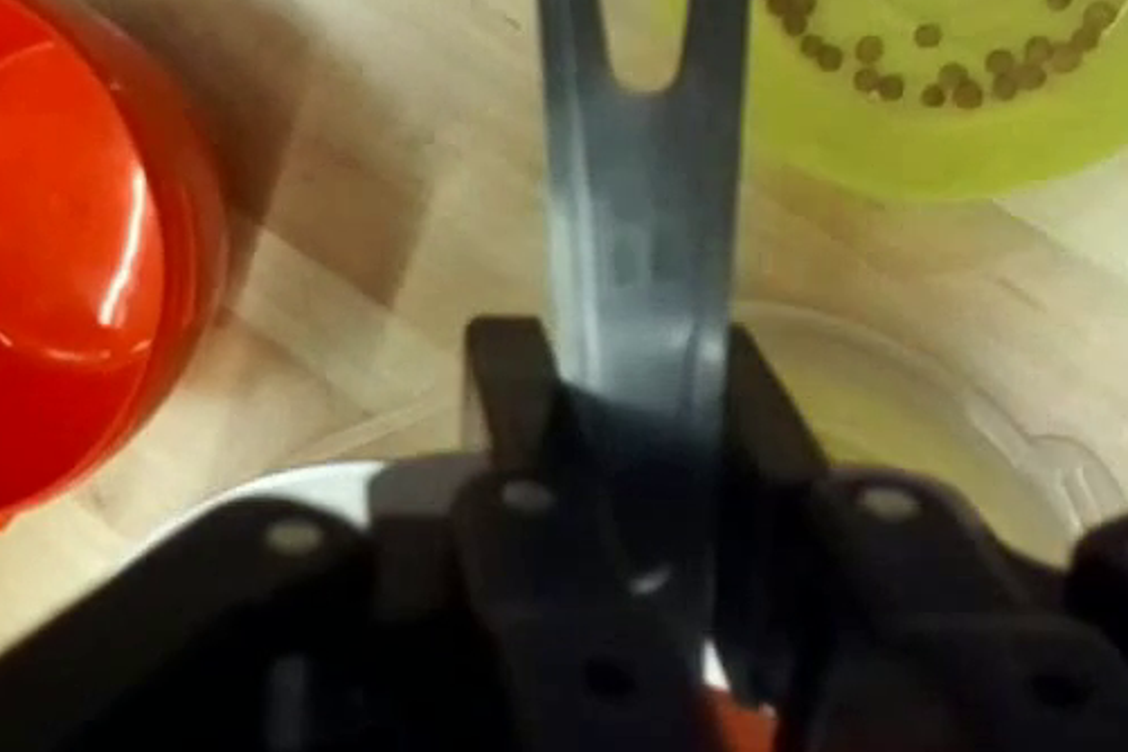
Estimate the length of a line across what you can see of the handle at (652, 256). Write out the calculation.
Real size ≈ 1.6 cm
Endpoints: (550, 256), (732, 256)
Size in the image = 732 - 550 = 182 px
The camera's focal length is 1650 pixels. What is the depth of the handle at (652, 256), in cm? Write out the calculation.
Depth = focal length * real size / size in the image = 1650 * 1.6 / 182 = 14.5 cm
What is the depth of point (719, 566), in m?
0.15
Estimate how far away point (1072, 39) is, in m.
0.36
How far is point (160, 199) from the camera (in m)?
0.37
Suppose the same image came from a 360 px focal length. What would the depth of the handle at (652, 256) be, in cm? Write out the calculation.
Depth = focal length * real size / size in the image = 360 * 1.6 / 182 = 3.2 cm
